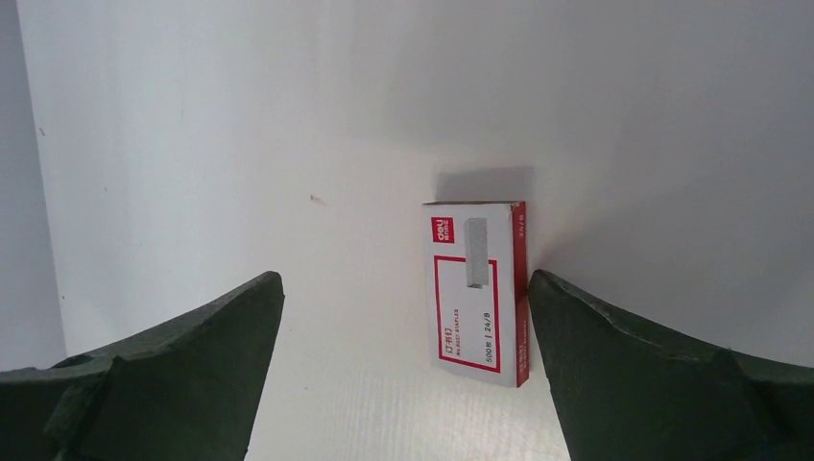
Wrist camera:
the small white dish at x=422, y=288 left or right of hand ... Not visible.
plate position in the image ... No plate in this image.
the small flat white-and-red cardboard box at x=476, y=288 lateral offset from the jaws ... Right 0.026 m.
